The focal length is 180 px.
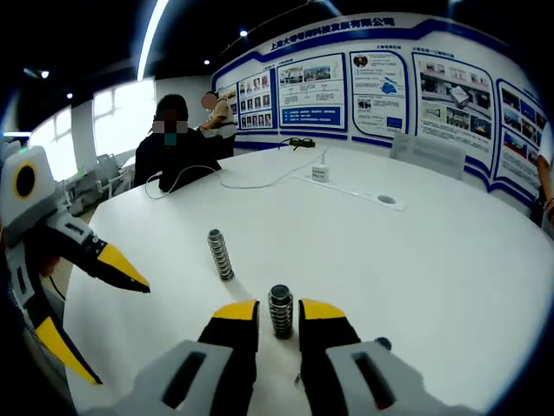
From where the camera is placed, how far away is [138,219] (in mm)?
315

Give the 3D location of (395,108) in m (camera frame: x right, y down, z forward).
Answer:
(1.249, -1.077, 1.433)

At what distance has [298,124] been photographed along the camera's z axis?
2.523 m

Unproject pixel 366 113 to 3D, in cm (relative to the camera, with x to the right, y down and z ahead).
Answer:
(101.9, -109.4, 171.6)

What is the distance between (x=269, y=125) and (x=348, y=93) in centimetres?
155.9

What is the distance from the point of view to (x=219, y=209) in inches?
13.10

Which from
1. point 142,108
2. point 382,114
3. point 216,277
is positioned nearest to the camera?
point 216,277

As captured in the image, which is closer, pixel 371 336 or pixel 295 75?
pixel 371 336

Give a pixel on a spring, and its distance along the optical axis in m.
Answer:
(281,322), 0.106 m

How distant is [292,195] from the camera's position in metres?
0.374

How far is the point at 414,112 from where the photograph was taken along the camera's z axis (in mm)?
1287

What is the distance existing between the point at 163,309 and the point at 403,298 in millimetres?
241

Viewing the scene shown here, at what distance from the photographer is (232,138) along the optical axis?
7.450 ft

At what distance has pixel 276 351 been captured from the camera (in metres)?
0.108

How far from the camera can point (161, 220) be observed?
30.5cm

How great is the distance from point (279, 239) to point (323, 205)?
0.412 feet

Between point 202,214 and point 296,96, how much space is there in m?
2.635
